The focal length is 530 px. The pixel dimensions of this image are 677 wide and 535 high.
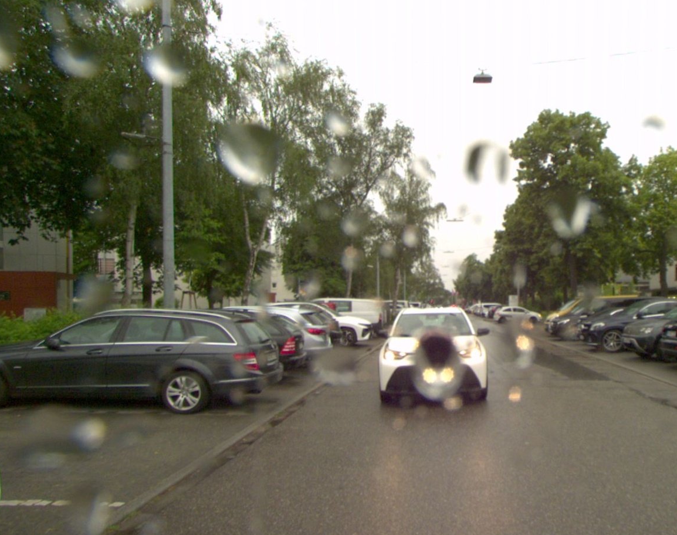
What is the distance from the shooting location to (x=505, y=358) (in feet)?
50.0

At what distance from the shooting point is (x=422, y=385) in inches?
301

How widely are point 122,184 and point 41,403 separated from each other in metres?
11.9

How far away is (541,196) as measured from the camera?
109 feet

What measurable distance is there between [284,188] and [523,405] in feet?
87.5

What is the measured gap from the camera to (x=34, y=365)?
27.2 feet

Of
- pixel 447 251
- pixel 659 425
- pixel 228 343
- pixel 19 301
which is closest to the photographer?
pixel 659 425

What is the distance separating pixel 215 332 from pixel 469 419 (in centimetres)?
391

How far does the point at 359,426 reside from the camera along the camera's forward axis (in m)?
7.50

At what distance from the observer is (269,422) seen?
8.00 metres

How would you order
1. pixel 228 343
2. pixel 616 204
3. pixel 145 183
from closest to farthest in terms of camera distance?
pixel 228 343 < pixel 145 183 < pixel 616 204

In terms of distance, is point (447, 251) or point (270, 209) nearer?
point (270, 209)

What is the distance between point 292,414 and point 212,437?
169 cm

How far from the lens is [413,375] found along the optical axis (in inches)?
304

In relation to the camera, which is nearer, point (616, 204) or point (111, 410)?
point (111, 410)

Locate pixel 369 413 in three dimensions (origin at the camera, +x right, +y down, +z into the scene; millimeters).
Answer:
(567, 2316, 8332)

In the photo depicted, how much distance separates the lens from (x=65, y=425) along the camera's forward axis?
8024mm

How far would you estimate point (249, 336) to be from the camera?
9.02 metres

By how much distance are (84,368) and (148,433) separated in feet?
4.59

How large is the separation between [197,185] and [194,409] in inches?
539

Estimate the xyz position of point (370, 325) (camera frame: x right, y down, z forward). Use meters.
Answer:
(1.43, 2.28, 20.65)

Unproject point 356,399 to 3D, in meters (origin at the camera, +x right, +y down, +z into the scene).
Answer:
(0.42, 2.39, 9.65)

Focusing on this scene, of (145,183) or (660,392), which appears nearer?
(660,392)
